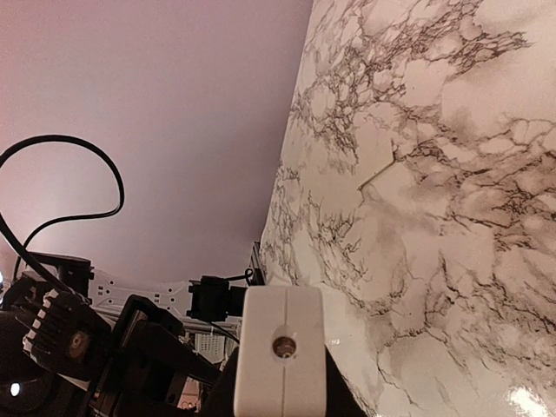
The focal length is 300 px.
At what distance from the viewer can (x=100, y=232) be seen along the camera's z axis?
707 millimetres

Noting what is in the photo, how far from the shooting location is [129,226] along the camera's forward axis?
71.5 cm

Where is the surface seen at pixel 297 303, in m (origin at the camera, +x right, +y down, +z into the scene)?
(0.006, 0.023, 0.069)

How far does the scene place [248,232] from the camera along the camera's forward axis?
0.766 m

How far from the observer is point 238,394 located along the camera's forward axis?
0.055m

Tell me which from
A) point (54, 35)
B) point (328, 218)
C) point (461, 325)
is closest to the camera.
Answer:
point (461, 325)

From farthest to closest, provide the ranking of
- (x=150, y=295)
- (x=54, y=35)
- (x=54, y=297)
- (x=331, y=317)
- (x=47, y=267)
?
(x=54, y=35), (x=150, y=295), (x=47, y=267), (x=331, y=317), (x=54, y=297)

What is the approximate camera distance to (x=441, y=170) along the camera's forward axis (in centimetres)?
17.0

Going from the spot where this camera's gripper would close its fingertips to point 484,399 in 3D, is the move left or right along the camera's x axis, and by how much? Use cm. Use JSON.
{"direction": "right", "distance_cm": 10.3}

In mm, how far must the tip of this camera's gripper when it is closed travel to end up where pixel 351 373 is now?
176

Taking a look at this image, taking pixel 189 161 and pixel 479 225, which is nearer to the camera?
pixel 479 225

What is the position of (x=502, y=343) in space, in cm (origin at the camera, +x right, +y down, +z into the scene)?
(11.0, 6.5, 10.2)

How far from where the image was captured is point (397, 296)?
19.5cm

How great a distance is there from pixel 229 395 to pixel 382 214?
0.199m

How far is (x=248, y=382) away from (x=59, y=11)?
89.4 centimetres

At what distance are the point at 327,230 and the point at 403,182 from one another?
13.9 centimetres

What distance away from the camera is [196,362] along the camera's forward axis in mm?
153

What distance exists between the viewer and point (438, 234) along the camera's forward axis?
6.54 inches

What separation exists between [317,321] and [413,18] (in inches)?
10.26

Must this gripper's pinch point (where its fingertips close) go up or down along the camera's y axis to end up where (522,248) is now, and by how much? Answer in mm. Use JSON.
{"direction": "up", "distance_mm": 32}

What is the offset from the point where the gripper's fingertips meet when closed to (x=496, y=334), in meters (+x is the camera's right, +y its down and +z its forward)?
(0.107, 0.011, 0.014)

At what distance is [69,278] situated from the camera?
42.5 cm

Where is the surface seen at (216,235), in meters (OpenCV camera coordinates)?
(-0.140, 0.076, 0.757)

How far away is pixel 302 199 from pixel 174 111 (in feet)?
1.312

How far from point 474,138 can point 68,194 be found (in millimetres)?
835

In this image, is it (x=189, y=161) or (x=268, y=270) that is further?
(x=189, y=161)

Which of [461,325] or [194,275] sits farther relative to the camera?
[194,275]
